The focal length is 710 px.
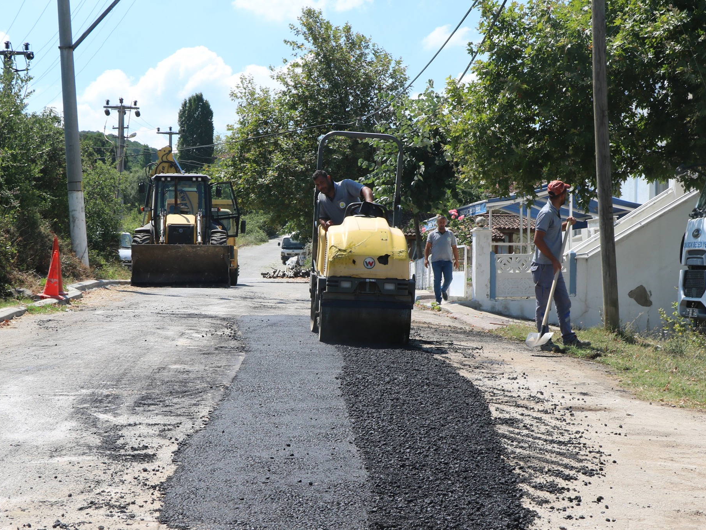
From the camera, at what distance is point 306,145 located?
98.5 ft

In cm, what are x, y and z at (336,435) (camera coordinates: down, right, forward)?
(113, -11, 468)

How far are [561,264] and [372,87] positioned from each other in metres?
23.5

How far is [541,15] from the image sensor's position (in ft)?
38.7

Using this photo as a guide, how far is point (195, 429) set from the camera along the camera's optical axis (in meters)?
4.77

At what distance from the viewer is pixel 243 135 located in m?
31.7

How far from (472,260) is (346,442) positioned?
9.65 metres

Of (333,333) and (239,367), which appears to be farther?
(333,333)

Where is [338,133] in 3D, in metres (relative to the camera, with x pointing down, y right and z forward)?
(-1.61, -0.18, 8.65)

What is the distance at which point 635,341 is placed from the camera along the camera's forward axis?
9.75m

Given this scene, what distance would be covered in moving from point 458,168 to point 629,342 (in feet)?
26.5

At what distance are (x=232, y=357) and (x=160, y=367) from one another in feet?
2.72

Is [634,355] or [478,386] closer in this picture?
[478,386]

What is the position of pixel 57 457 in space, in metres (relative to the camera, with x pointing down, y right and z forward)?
(1.15, -1.76, 4.18)

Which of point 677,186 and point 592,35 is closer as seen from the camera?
point 592,35

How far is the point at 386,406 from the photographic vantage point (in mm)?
5343

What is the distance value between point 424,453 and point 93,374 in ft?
11.1

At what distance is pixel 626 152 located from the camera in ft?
38.6

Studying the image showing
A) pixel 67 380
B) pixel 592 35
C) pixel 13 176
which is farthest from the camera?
pixel 13 176

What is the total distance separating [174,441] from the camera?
4529mm

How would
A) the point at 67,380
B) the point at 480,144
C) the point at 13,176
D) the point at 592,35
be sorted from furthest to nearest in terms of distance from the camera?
the point at 13,176, the point at 480,144, the point at 592,35, the point at 67,380

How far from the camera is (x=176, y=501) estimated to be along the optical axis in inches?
142

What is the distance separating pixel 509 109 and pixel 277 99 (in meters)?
21.0
